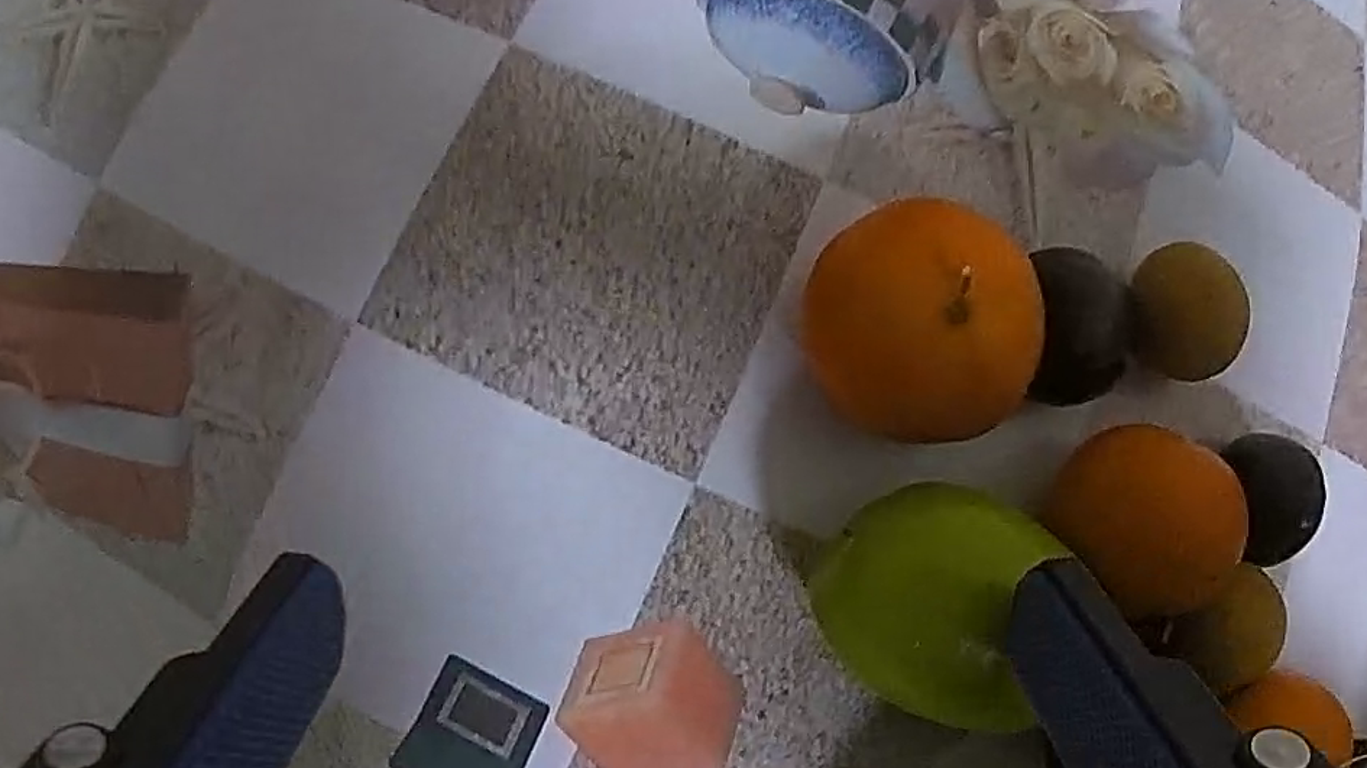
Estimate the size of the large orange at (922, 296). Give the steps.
Real span ≈ 3.8 cm
Endpoints: (922, 198), (922, 441)
Apparent span = 441 - 198 = 243 px
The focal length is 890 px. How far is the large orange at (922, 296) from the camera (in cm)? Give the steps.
Distance = focal length * real span / apparent span = 890 * 3.8 / 243 = 13.9 cm
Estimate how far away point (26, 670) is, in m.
0.13
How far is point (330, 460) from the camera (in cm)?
14.4
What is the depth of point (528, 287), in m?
0.15
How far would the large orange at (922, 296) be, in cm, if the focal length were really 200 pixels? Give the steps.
Distance = focal length * real span / apparent span = 200 * 3.8 / 243 = 3.1 cm
